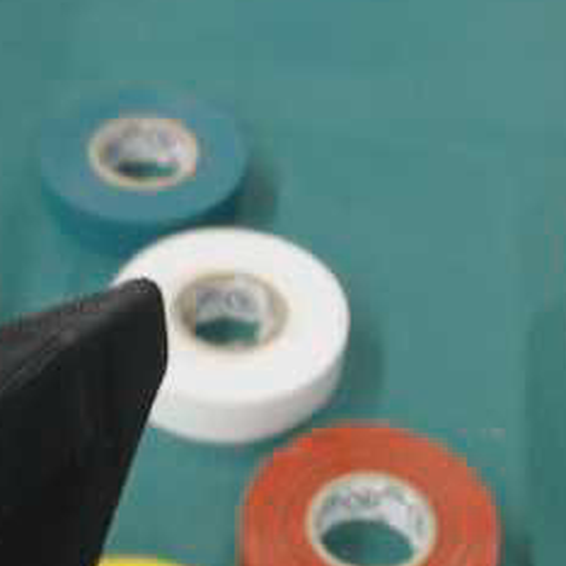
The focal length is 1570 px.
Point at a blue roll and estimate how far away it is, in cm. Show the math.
Pixel: (141, 163)
Opposite edges: (50, 196), (240, 133)
Apparent span = √((240 - 50)² + (196 - 133)²) = 200 px
True span ≈ 7.1 cm
Distance from the camera = focal length × true span / apparent span = 1570 × 7.1 / 200 = 55.7 cm
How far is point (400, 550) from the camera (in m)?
0.447
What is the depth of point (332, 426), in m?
0.456
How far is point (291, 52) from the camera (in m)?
0.607
